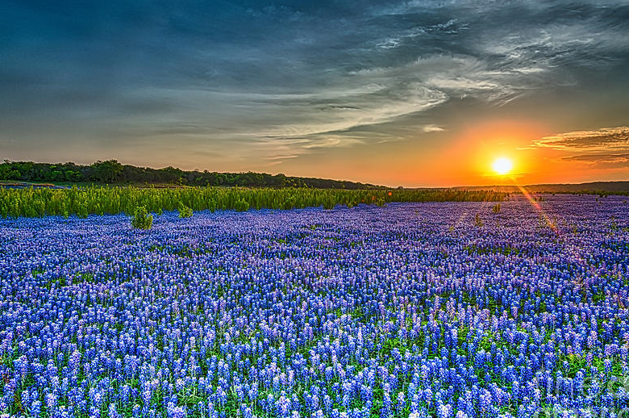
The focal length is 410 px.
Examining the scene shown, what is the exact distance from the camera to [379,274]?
21.6 feet

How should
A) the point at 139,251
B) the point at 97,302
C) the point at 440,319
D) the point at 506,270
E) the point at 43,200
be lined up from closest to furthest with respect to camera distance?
the point at 440,319 → the point at 97,302 → the point at 506,270 → the point at 139,251 → the point at 43,200

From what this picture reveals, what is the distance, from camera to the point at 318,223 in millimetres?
14270

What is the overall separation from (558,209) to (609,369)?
67.6 ft

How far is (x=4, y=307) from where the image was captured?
5.16 metres

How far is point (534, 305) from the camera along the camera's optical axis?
5.04 metres

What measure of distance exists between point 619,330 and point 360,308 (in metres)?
2.80

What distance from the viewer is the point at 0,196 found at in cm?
1770

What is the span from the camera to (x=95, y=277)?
266 inches

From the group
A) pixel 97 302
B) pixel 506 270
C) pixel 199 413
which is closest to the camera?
pixel 199 413

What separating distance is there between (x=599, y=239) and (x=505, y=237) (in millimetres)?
2159

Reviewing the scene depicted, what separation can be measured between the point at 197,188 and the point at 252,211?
7171 millimetres

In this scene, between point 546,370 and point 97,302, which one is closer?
point 546,370

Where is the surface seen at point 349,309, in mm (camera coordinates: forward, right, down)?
(5130, 446, 1276)

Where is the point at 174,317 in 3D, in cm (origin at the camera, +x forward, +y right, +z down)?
(484, -167, 129)

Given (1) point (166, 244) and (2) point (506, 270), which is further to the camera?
(1) point (166, 244)

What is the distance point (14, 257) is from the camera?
8.05 meters

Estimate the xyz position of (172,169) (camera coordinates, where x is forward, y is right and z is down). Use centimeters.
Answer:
(7341, -2564, -702)

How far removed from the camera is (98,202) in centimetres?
1865

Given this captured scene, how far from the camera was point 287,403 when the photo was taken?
2.92 meters

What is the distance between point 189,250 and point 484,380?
7432 mm

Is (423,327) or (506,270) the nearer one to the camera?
(423,327)

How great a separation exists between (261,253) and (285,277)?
96.9 inches
